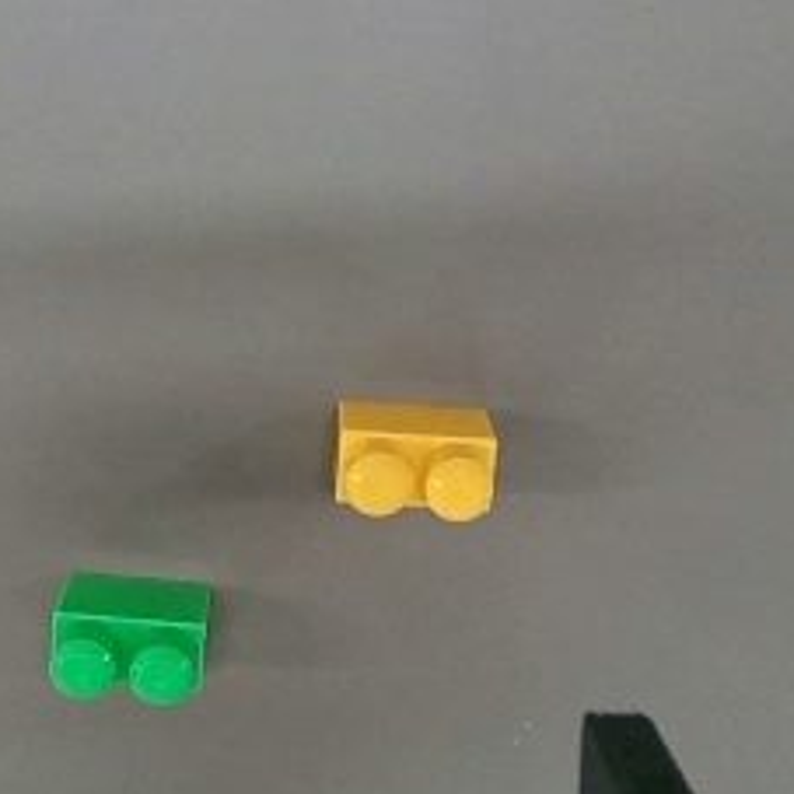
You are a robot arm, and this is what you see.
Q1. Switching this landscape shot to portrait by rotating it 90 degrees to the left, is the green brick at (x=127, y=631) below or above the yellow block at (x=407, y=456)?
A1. below

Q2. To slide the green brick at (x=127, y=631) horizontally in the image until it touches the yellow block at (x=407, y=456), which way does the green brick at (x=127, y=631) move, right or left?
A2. right

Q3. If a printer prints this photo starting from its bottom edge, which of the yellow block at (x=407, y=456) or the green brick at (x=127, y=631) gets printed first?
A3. the green brick

